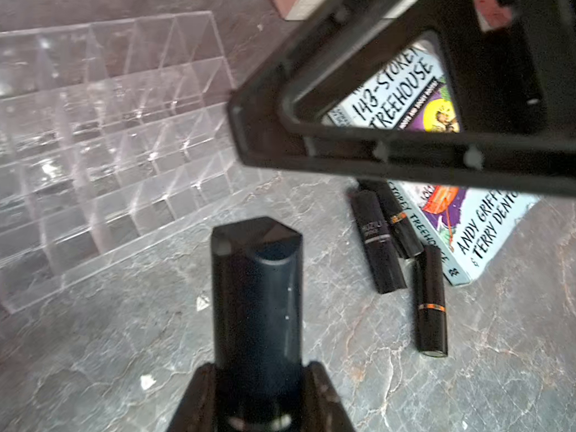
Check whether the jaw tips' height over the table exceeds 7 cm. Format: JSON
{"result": true}
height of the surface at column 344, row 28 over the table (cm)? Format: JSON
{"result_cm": 19}
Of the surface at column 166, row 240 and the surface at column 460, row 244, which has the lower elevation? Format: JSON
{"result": "surface at column 166, row 240"}
